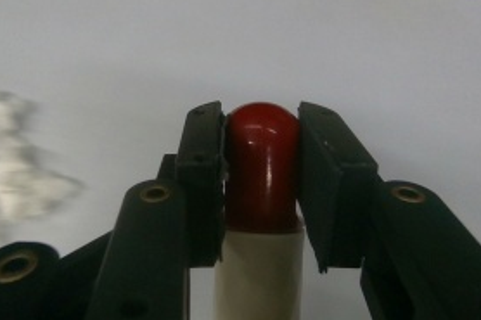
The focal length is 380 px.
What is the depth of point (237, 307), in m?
0.089
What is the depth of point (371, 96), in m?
0.202
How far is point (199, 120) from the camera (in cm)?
9.6
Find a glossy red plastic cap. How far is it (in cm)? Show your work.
Location: (262, 128)
Edges: (262, 102), (262, 232)
Size in the image = 232 - 102 = 130 px
Real size ≈ 3.2 cm
Depth = focal length × real size / size in the image = 380 × 3.2 / 130 = 9.4 cm
